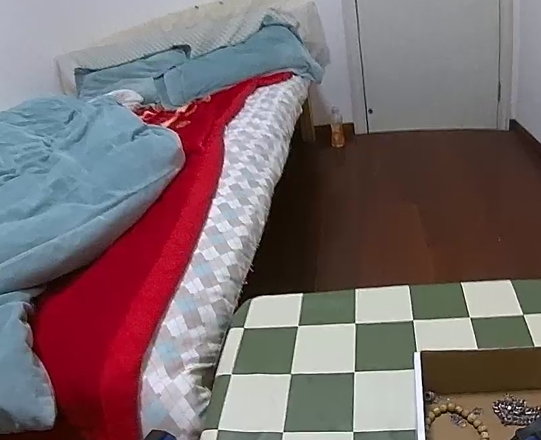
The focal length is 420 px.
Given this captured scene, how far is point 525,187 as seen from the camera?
160.2cm

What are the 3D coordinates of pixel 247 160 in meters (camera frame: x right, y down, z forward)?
(-0.060, -0.153, 1.054)

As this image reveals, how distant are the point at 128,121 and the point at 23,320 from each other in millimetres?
598

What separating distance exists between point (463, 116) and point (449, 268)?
4.573 feet

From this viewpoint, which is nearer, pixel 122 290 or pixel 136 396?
pixel 136 396

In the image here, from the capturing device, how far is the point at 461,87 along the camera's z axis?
7.028 ft

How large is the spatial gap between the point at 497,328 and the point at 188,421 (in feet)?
1.342

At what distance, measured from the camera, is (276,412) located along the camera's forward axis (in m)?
0.424

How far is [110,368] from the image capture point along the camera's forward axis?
1.554ft

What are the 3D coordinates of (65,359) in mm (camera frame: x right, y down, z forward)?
(-289, 170, 494)

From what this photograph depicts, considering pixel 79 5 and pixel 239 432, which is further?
pixel 79 5

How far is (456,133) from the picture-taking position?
225.9 cm

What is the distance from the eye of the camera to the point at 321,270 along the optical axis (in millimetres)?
1366

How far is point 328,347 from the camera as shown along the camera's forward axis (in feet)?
1.614

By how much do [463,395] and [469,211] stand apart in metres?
1.281

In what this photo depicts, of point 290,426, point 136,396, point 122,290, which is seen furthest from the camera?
point 122,290

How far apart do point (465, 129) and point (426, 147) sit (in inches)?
16.29

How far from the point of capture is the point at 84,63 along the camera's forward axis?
2.315 meters

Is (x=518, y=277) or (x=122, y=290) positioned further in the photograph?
(x=518, y=277)

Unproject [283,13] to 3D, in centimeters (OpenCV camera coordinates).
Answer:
(2.1, -111.7, 202.4)

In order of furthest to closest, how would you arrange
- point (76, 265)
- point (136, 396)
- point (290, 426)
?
point (76, 265) > point (136, 396) > point (290, 426)

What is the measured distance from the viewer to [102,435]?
45.9cm

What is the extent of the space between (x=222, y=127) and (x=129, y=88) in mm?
1139
